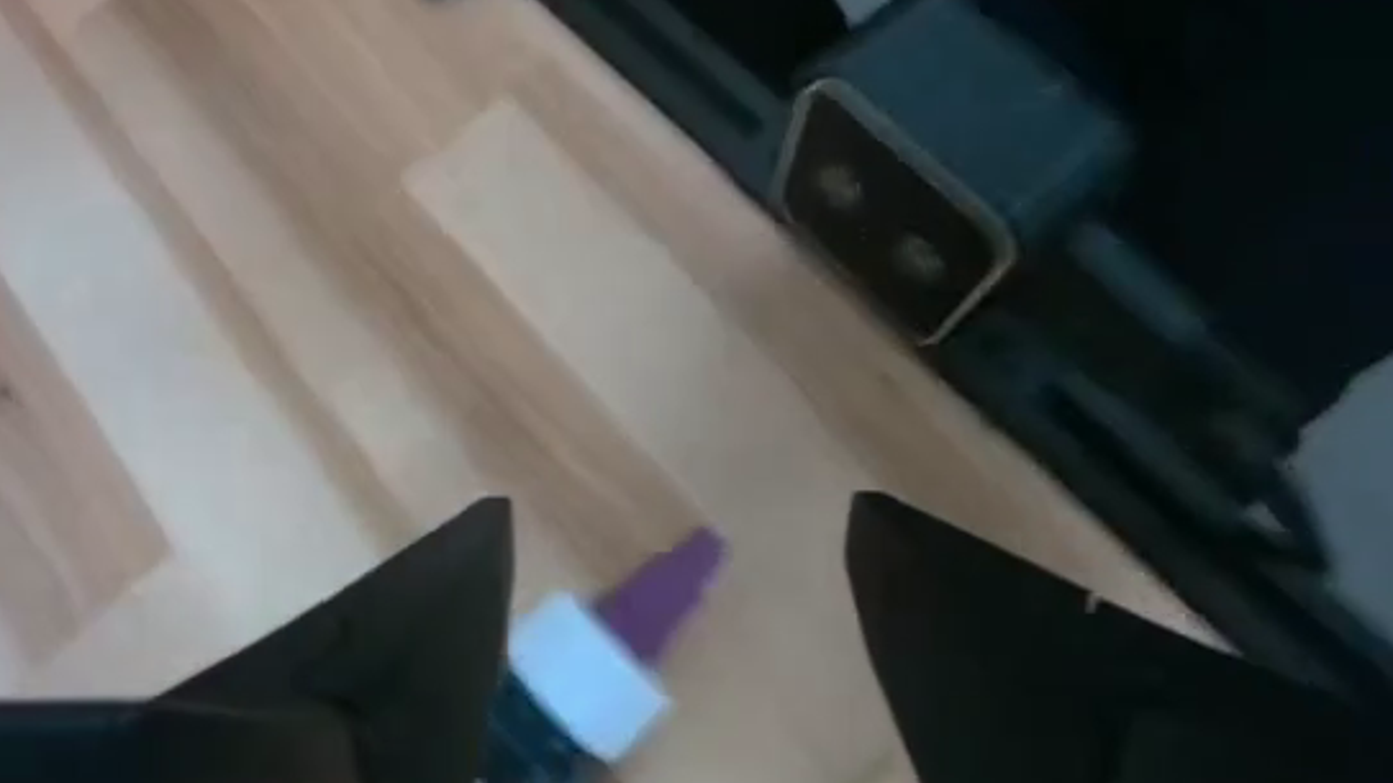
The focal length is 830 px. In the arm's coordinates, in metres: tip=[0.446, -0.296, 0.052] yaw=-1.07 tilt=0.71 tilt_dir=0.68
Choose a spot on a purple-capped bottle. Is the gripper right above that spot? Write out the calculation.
Purple-capped bottle: at (591, 668)
Where the gripper would land: (714, 580)
Error right in the image ≈ -0.018 m
Error up in the image ≈ -0.016 m
Image right, in the arm's axes = (cos(yaw), sin(yaw)) = (cos(-1.07), sin(-1.07)) = (0.480, -0.877)
Image up, in the arm's axes = (-sin(yaw), cos(yaw)) = (0.877, 0.480)
Move = error right × image right + error up × image up = -0.018 × (0.480, -0.877) + (-0.016) × (0.877, 0.480) = (-0.023, 0.008) m
New position = tip + move = (0.446, -0.296) + (-0.023, 0.008) = (0.423, -0.288) m
Length of the move = √((-0.023)² + 0.008²) = 0.024 m
Lined up (within 0.02 m)? 0.024 ≥ 0.02, so no
